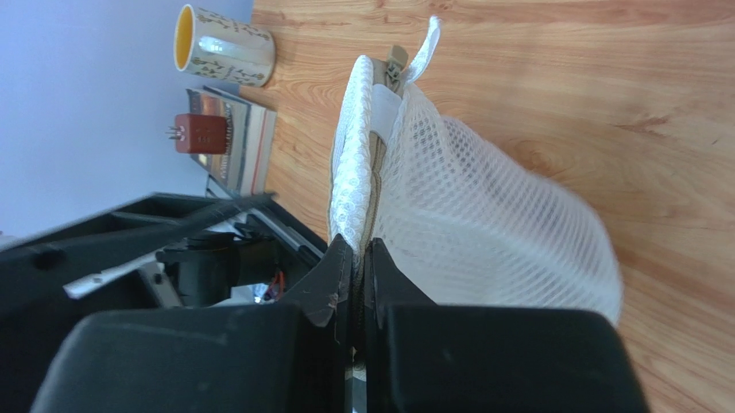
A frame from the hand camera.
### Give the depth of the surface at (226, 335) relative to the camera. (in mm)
Roughly 33 millimeters.

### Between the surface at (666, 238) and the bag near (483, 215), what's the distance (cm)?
That's roughly 12.6 centimeters.

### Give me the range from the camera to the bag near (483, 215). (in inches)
I'd estimate 6.6 inches.

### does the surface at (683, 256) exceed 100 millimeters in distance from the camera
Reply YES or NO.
YES.

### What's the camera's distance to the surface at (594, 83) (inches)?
It's 9.3 inches away.

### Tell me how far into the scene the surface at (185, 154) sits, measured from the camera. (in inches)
Approximately 28.1 inches.

